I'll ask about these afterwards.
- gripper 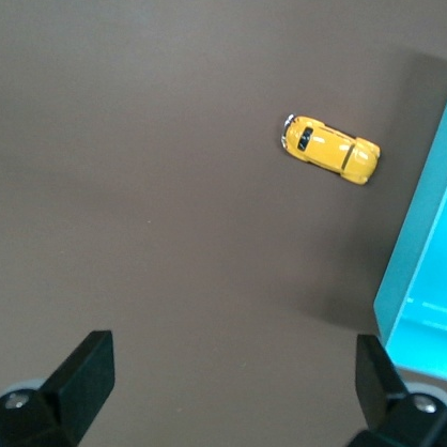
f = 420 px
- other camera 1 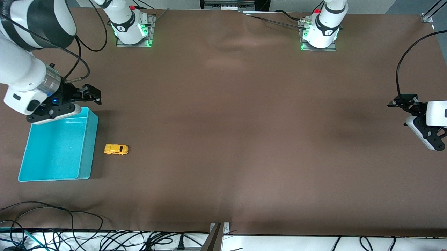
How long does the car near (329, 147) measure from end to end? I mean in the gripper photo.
around 108mm
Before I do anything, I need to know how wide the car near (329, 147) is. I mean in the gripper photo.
around 41mm
